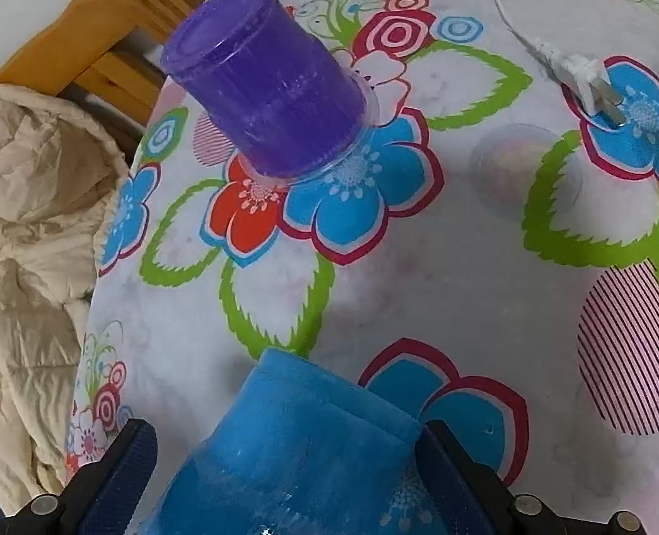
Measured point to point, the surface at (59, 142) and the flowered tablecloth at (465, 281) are 0.54 m apart.
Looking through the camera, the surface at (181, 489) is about 0.08 m away.
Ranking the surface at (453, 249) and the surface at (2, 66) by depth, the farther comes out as the surface at (2, 66).
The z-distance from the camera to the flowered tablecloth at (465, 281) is 0.13 m.
